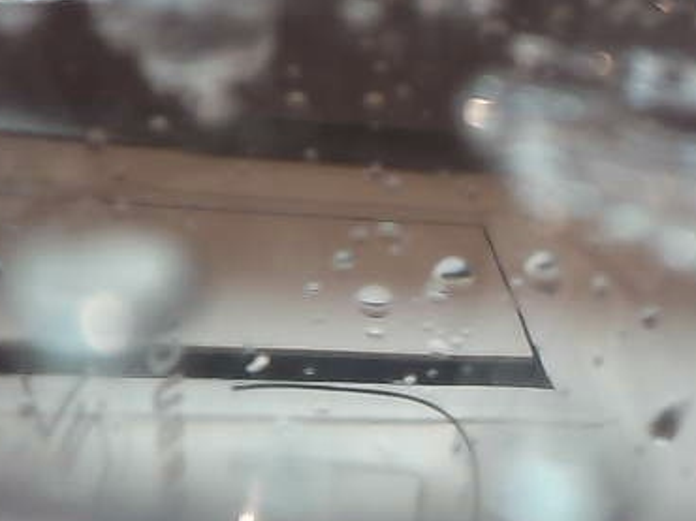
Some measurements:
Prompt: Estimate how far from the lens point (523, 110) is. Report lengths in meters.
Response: Somewhere near 0.527 m.

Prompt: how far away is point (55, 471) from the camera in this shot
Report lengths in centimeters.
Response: Maybe 29.6 cm.

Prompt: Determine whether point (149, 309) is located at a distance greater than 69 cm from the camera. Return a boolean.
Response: false

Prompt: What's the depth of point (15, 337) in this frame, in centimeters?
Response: I'd estimate 35.6 cm.

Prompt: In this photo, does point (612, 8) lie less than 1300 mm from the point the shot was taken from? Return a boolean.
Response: true

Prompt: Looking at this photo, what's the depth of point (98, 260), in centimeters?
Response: Estimated at 41.0 cm.

